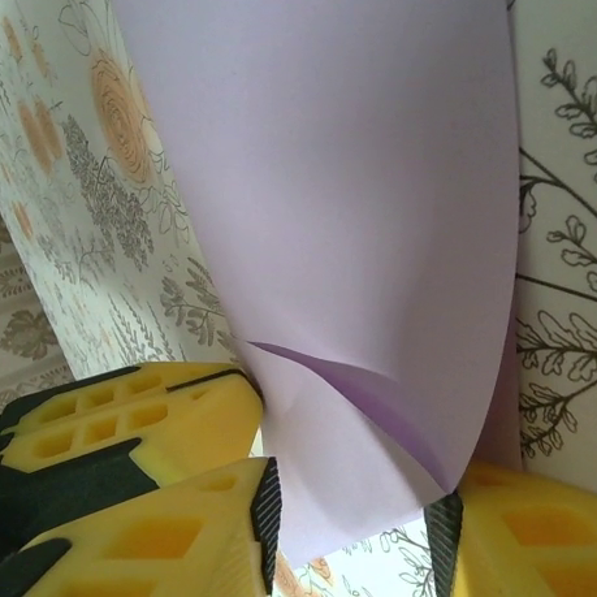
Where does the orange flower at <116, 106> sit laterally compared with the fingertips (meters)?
0.073 m left.
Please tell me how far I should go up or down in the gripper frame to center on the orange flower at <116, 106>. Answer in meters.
0.055 m up.
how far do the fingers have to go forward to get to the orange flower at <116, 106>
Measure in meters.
About 0.099 m.
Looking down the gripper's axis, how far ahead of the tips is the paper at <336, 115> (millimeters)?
About 13 mm.
